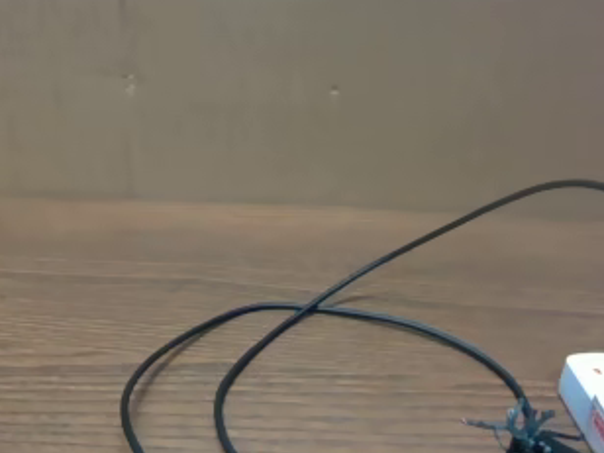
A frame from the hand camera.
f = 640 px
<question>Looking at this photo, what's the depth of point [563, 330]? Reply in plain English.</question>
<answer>About 18.5 inches.</answer>
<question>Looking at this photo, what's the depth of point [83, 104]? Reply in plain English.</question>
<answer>About 23.6 inches.</answer>
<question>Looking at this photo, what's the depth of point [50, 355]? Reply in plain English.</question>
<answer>About 15.7 inches.</answer>
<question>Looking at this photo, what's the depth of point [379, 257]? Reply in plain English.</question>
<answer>About 21.7 inches.</answer>
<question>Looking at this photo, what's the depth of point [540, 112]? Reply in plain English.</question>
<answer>About 23.9 inches.</answer>
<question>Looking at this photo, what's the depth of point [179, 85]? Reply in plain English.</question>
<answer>About 23.4 inches.</answer>
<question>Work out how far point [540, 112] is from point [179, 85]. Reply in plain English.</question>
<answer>About 12.9 inches apart.</answer>
